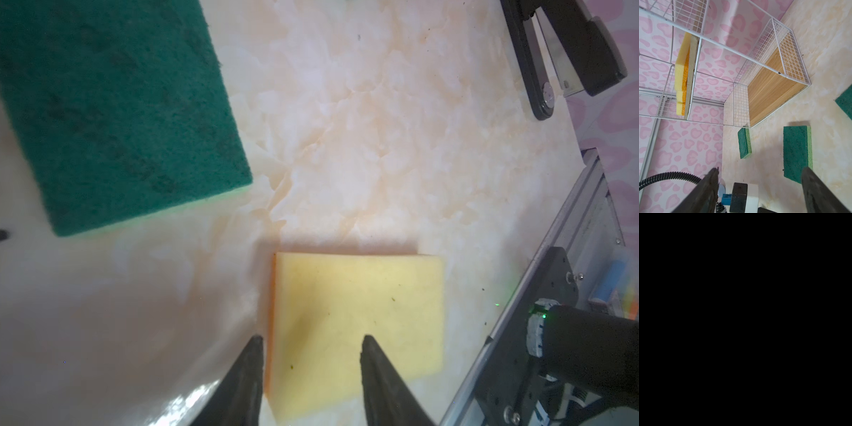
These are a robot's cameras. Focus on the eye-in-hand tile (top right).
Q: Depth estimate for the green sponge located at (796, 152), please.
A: 27.6cm.
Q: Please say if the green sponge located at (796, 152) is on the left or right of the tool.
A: Right.
